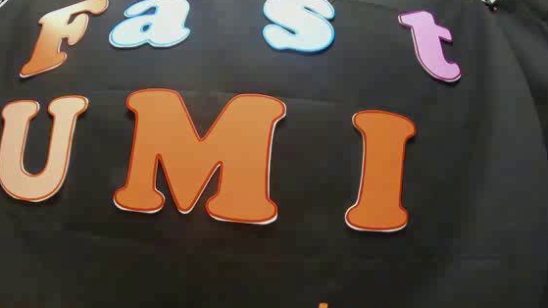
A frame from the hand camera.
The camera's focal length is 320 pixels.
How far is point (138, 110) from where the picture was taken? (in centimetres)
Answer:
68.0 centimetres
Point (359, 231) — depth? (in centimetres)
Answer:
67.0 centimetres
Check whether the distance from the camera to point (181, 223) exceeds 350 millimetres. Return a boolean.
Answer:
true
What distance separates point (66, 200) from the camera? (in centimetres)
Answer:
61.2 centimetres
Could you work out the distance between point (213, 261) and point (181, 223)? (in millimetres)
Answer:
116 millimetres
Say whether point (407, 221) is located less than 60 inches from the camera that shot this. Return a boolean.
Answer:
true
